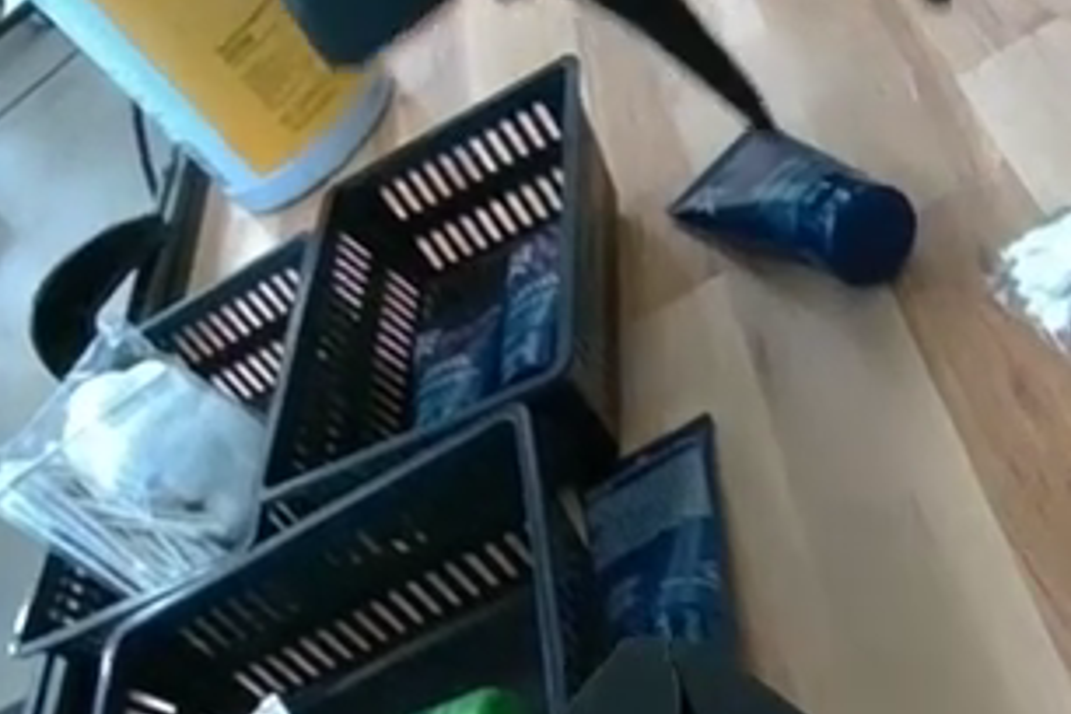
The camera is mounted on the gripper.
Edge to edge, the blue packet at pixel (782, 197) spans 3.1 centimetres.
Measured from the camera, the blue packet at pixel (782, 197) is 33.0 centimetres away.
